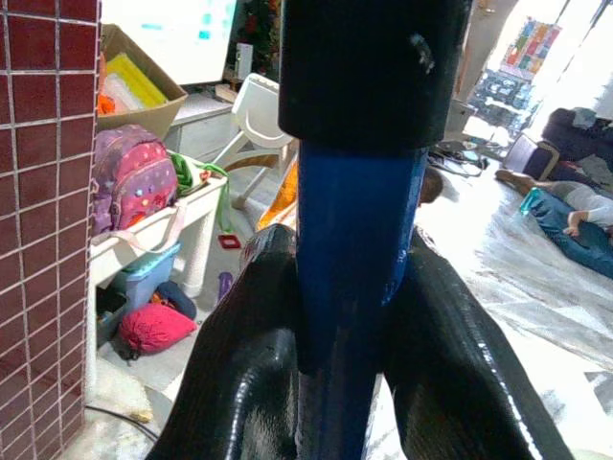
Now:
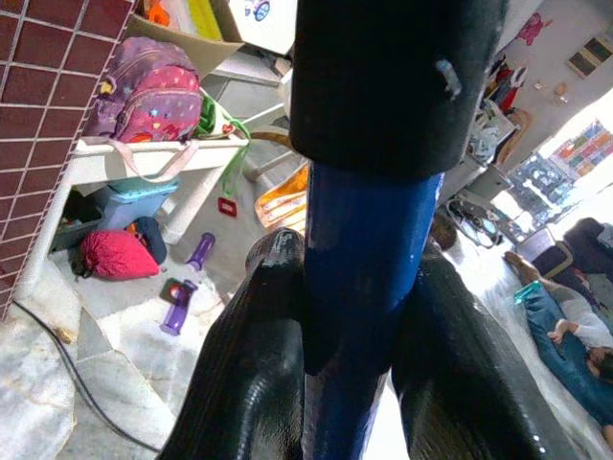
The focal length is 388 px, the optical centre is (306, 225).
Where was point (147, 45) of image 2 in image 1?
[108, 137]
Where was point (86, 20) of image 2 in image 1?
[63, 148]
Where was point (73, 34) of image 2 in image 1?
[57, 164]
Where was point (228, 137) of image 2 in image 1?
[208, 182]
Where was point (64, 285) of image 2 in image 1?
[120, 373]
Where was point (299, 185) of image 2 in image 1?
[288, 198]
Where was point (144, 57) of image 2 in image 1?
[110, 148]
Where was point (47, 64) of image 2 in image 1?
[46, 198]
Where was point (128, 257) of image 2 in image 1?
[165, 325]
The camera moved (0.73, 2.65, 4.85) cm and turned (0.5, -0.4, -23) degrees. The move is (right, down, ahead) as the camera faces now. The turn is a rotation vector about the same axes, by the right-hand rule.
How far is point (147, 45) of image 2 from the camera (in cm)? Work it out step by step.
Same point in image 1: (108, 137)
Lens distortion: small
Without the rotation = (108, 137) rotated by (-0.5, 0.4, 23) degrees = (161, 71)
Shift in y = 71 − 45 = 26 px
Pixels from centre = 71 − 225 = -154 px
Depth = (focal length × move down − pixels from centre × move ahead) ÷ shift = (388 × 2.65 − (-154) × 4.85) ÷ 26 = (1028.2 − (-746.9)) ÷ 26 = 1775.1 ÷ 26 = 68.3 cm
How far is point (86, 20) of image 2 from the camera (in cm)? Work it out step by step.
Same point in image 1: (63, 148)
Lens distortion: small
Without the rotation = (63, 148) rotated by (-0.5, 0.4, 23) degrees = (116, 64)
Shift in y = 64 − 20 = 44 px
Pixels from centre = 64 − 225 = -161 px
Depth = (focal length × move down − pixels from centre × move ahead) ÷ shift = (388 × 2.65 − (-161) × 4.85) ÷ 44 = (1028.2 − (-780.85)) ÷ 44 = 1809.05 ÷ 44 = 41.1 cm
